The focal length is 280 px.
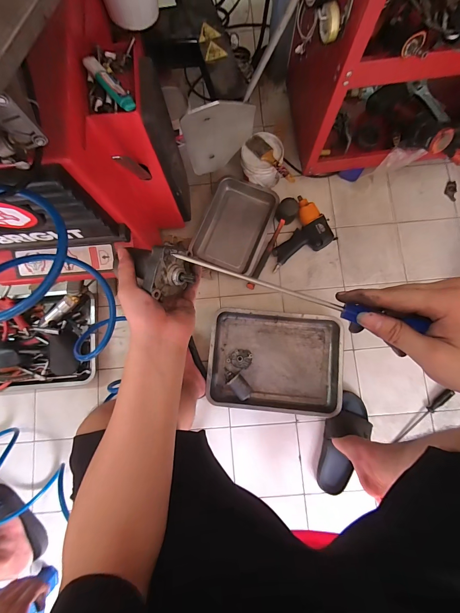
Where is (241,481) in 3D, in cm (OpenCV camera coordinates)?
(3.4, 52.0, 82.0)

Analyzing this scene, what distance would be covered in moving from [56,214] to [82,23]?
384 millimetres

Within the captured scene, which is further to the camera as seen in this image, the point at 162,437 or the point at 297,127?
the point at 297,127

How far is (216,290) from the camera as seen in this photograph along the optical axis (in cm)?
90.2

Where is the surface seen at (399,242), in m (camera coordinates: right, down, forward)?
(0.563, -0.213, 0.916)

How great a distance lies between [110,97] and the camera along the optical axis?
1.485 ft

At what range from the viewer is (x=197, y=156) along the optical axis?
2.268 feet

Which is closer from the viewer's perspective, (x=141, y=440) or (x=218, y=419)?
(x=141, y=440)

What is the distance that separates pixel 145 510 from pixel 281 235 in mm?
823

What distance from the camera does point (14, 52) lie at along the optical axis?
0.748 ft

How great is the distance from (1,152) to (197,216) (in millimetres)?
656

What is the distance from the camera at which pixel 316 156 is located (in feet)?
2.625

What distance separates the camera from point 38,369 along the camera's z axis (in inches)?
33.02

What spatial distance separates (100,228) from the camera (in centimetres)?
61.6

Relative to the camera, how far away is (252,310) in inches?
33.27

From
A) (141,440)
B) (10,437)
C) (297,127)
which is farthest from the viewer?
(297,127)

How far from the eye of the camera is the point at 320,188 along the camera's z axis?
3.147ft

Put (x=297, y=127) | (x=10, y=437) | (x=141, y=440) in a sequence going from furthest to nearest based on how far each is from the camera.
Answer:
(x=297, y=127) → (x=10, y=437) → (x=141, y=440)

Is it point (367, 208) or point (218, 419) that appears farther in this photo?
point (367, 208)

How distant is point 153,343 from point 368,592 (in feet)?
1.259

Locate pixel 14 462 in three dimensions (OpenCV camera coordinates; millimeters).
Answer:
(-650, 470, 832)

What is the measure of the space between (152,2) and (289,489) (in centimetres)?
124.1

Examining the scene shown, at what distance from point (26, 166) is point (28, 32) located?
0.155 metres
